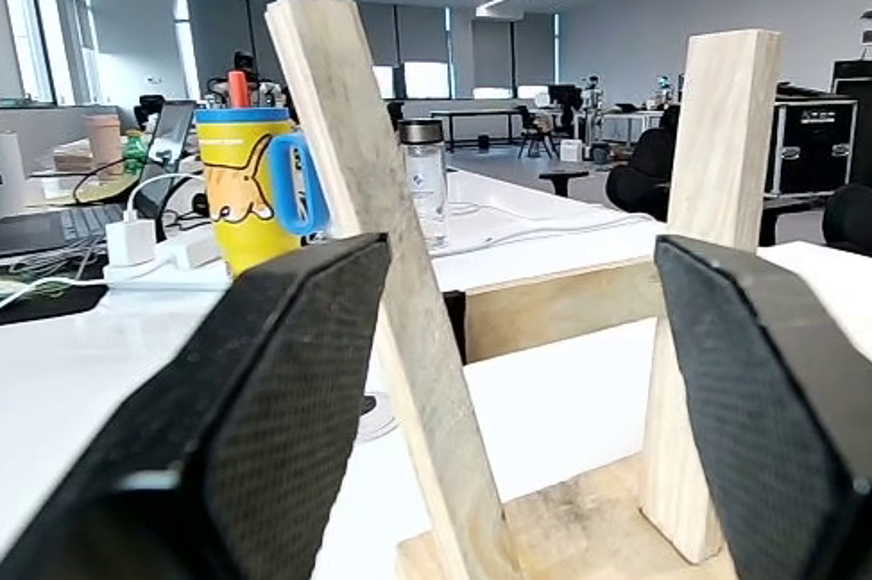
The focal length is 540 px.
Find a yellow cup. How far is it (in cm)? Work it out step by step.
Pixel: (237, 136)
Endpoints: (206, 194), (291, 182)
Size in pixels = sqrt((291 - 206)**2 + (194 - 182)**2) = 86 px
Physical size ~ 7.9 cm
Distance = focal length * physical size / size in pixels = 540 * 7.9 / 86 = 49.6 cm
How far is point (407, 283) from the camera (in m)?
0.155
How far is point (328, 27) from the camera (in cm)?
14.6
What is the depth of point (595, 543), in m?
0.228
